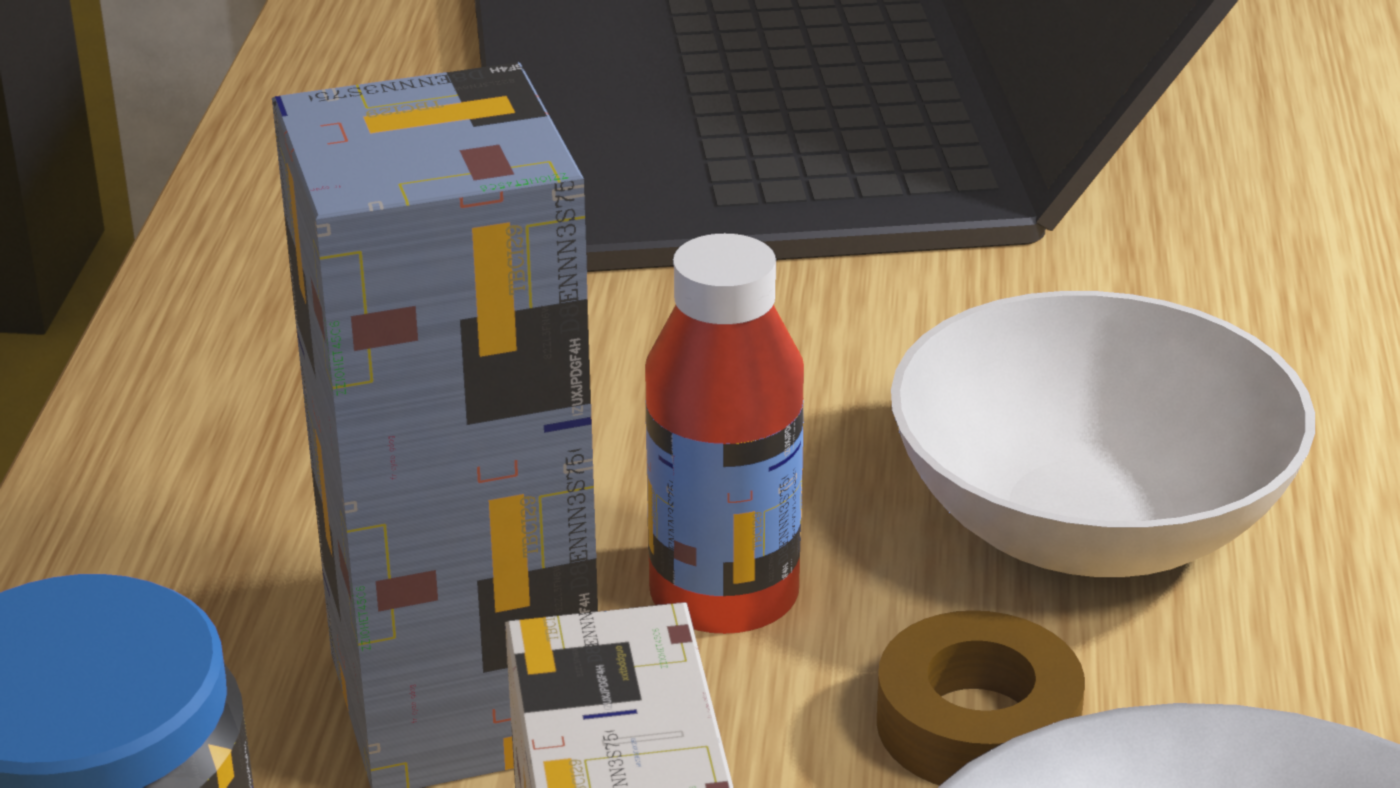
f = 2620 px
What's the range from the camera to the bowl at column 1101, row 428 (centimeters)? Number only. 89.9
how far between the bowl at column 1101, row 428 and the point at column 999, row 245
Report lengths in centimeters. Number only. 13.7
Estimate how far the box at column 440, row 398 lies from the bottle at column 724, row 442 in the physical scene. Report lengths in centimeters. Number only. 11.8
